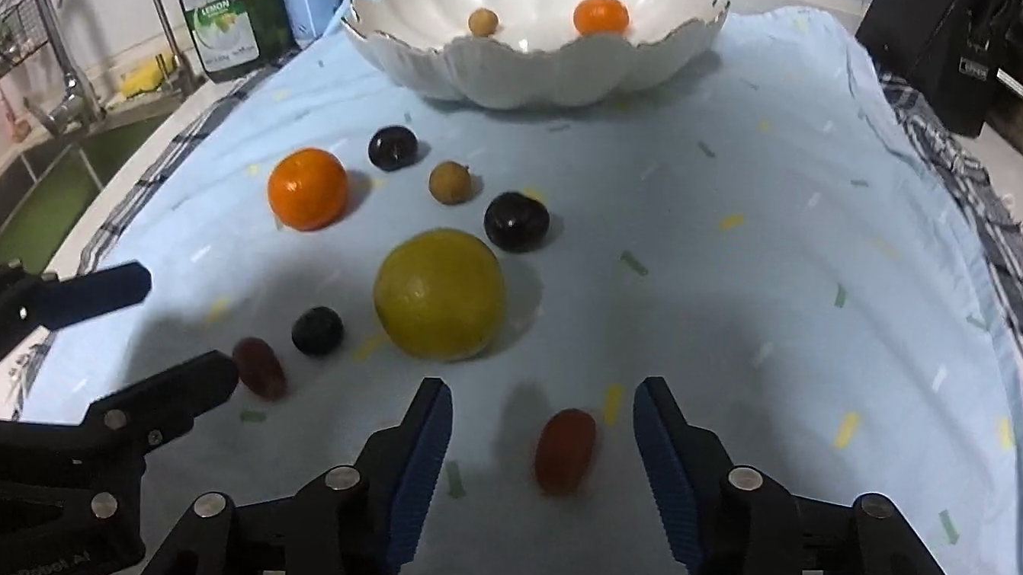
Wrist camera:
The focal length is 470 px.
- Hey, can you tell me if the yellow fruit at (440, 292) is narrower than 10 centimetres? True or false?
- true
- Which side of the orange fruit at (309, 186) is the dark blueberry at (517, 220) on in the image, left or right?
- right
- what's the camera-frame offset from the yellow fruit at (440, 292) to the orange fruit at (309, 186) (left/right, up/down, forward/back)? (Unit: cm) Roughly is fine.
- left by 8 centimetres, up by 5 centimetres, forward by 6 centimetres
- What is the camera-frame offset (left/right, up/down, forward/back) of the orange fruit at (309, 186) relative to the white scalloped ceramic bowl at (428, 52)? (Unit: cm) Roughly is fine.
- left by 5 centimetres, down by 8 centimetres, back by 2 centimetres
